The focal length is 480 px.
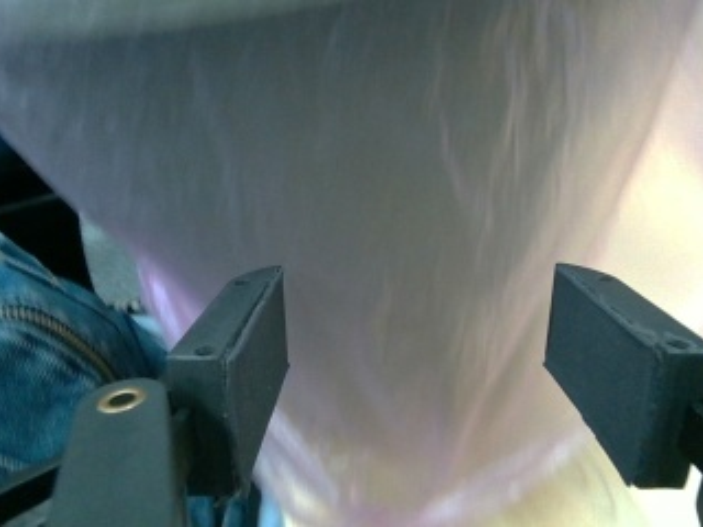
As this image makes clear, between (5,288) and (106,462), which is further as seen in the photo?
(5,288)

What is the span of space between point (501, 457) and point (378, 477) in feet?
0.18

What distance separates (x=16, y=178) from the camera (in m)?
0.44

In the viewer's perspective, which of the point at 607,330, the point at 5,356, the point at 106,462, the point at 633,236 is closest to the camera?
the point at 106,462

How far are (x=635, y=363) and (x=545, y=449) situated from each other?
150mm

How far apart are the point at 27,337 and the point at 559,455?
0.23m

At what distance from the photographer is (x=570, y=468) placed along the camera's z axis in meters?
0.19

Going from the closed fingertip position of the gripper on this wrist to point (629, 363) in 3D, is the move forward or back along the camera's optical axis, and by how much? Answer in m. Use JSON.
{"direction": "back", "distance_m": 0.039}

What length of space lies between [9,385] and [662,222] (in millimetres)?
337

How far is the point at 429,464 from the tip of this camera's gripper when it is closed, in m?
0.13

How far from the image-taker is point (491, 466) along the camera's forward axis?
20.3 centimetres

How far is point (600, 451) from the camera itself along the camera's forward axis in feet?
0.64

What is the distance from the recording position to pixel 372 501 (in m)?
0.20

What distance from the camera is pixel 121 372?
9.52 inches

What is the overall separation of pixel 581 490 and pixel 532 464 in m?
0.02

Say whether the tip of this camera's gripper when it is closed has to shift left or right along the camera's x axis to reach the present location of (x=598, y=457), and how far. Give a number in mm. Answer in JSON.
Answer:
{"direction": "right", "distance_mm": 88}

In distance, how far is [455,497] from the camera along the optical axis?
0.20 meters

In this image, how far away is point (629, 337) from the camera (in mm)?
73

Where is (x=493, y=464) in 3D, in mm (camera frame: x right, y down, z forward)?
(62, 87, 203)

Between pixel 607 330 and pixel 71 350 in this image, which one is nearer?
pixel 607 330

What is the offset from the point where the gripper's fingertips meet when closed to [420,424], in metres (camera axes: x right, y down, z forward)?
(0.016, 0.067, 0.103)

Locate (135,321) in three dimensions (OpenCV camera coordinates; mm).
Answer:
(-144, 39, 329)

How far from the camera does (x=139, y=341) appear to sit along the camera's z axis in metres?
0.30

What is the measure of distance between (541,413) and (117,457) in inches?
7.76

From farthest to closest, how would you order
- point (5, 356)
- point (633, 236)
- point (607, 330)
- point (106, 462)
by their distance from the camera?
point (633, 236), point (5, 356), point (607, 330), point (106, 462)

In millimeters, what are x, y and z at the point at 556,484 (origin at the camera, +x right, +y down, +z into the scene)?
(84, 90, 189)

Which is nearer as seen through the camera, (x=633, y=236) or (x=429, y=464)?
(x=429, y=464)
